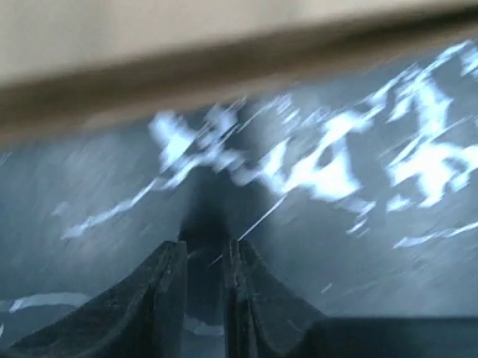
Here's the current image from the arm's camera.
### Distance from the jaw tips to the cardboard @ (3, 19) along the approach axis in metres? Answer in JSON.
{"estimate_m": 0.008}

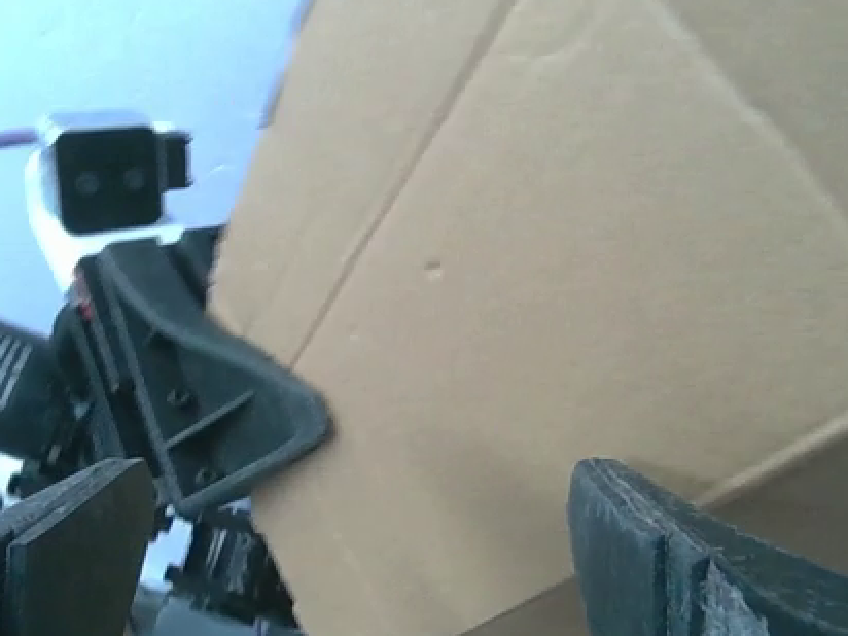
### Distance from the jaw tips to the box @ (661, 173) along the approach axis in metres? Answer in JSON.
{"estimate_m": 0.017}

